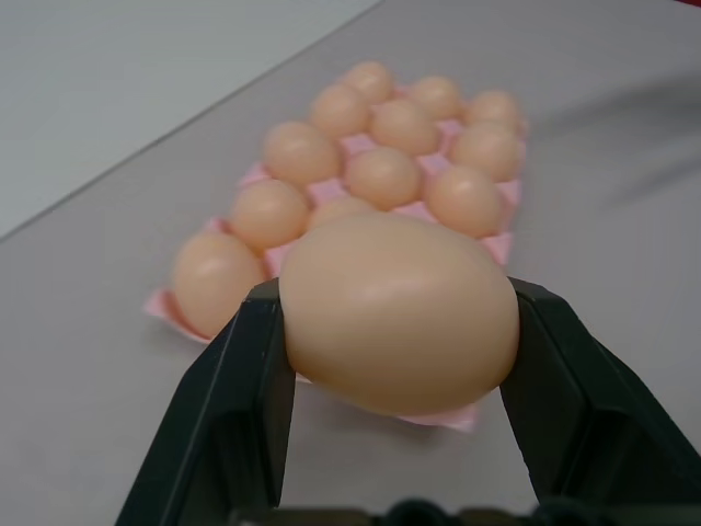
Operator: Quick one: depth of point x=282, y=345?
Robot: Close to 7.6 cm.
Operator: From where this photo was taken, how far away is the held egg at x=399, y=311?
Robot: Approximately 7.4 cm.
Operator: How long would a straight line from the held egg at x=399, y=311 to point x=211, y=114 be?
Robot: roughly 28.0 cm
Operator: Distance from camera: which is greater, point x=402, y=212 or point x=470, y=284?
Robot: Point x=402, y=212, it's more distant.
